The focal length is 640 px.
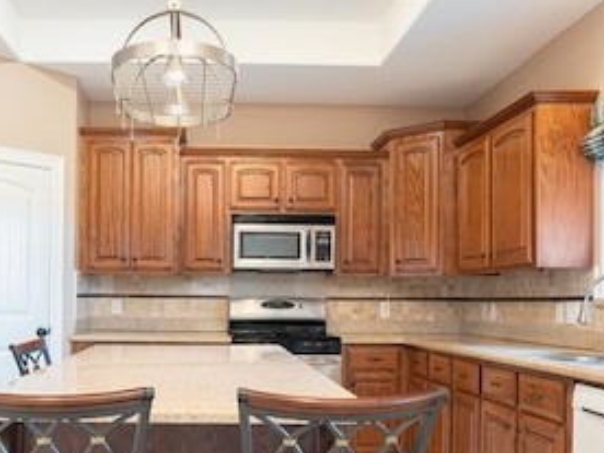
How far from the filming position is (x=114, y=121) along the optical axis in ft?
16.5

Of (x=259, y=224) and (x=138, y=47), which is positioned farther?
(x=259, y=224)

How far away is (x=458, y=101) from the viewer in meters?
5.34

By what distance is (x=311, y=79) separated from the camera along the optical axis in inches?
185

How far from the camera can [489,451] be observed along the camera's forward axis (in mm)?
3241

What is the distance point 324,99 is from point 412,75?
75 cm

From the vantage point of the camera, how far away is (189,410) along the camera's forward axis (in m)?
1.45

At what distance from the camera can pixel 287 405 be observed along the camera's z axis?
123 cm

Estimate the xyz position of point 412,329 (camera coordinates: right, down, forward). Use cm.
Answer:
(84, 83, 520)

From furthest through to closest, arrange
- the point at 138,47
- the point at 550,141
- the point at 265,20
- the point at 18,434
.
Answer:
the point at 265,20
the point at 550,141
the point at 138,47
the point at 18,434

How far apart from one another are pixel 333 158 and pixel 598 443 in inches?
117

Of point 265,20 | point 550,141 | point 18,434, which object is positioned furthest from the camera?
point 265,20

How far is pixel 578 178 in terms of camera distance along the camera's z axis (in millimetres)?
3685

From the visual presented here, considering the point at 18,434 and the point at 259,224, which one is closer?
the point at 18,434

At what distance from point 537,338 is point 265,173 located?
2.14 meters

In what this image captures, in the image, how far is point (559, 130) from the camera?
145 inches

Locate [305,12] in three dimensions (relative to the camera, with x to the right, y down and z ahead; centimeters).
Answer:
(-2, -131, 426)

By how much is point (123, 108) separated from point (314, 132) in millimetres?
3038

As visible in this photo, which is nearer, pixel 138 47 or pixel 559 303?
pixel 138 47

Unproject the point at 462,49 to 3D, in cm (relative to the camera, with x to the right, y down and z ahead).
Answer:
(93, -104, 429)

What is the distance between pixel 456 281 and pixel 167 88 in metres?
3.39

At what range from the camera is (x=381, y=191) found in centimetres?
496

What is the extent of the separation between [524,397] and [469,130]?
2.17 metres
